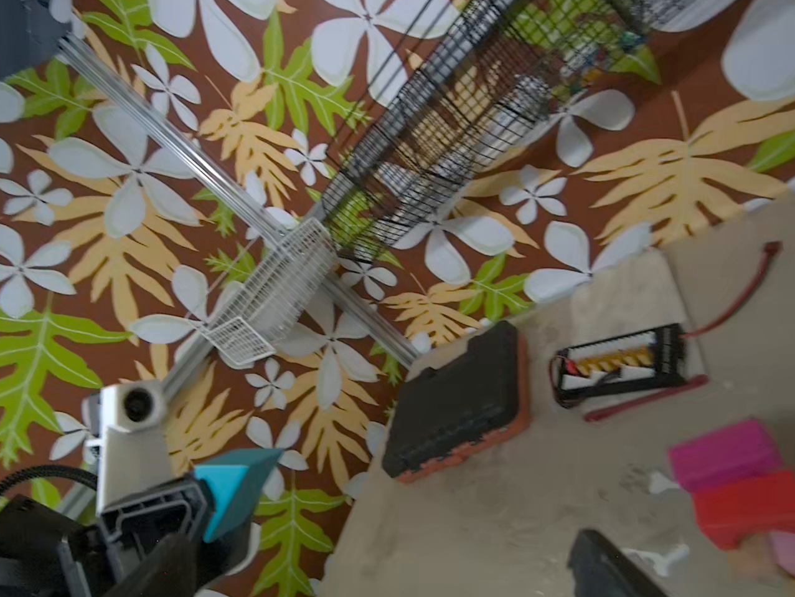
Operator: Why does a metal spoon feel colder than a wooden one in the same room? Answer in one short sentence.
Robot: Metal conducts heat away from your hand faster than wood does.
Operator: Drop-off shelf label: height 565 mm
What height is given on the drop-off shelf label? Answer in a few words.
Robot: 565 mm
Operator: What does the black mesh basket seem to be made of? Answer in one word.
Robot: Metal
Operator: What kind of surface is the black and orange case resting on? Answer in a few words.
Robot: A plain beige surface
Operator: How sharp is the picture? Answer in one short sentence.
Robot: The picture looks somewhat soft and blurry.
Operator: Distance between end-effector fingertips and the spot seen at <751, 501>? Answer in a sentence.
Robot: The spot seen at <751, 501> lies roughly 30.6 centimeters from the fingertips.
